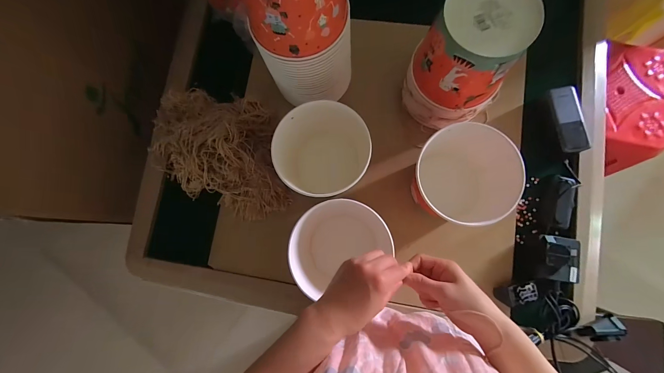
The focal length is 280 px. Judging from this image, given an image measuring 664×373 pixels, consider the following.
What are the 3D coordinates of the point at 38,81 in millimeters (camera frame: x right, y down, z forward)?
(-603, -215, 578)

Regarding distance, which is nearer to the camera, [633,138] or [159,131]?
[159,131]

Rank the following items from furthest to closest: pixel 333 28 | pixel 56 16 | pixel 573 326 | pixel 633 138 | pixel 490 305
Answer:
pixel 633 138, pixel 56 16, pixel 573 326, pixel 333 28, pixel 490 305

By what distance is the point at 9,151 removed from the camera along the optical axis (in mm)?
530

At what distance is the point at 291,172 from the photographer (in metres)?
0.57

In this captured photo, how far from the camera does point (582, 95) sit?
0.58 m

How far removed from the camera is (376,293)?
12.28 inches

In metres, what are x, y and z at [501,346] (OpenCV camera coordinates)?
(0.194, 0.183, 0.321)

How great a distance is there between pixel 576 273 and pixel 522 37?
0.41 metres

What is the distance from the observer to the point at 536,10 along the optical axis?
37.4cm

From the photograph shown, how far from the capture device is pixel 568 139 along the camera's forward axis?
1.757ft

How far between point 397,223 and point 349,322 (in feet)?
1.18

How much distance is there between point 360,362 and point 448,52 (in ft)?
1.36

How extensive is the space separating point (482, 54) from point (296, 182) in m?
0.39

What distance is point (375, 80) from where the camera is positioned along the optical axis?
1.956 feet

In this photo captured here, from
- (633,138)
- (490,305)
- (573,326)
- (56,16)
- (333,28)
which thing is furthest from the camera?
(633,138)

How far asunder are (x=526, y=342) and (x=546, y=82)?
0.52 metres

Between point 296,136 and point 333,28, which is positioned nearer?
point 333,28

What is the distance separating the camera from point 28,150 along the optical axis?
0.56m

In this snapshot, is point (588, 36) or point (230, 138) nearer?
point (230, 138)

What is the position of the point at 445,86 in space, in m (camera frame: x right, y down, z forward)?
(0.183, -0.162, 0.454)

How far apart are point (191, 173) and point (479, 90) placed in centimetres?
53.5

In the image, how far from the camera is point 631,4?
85.7 centimetres
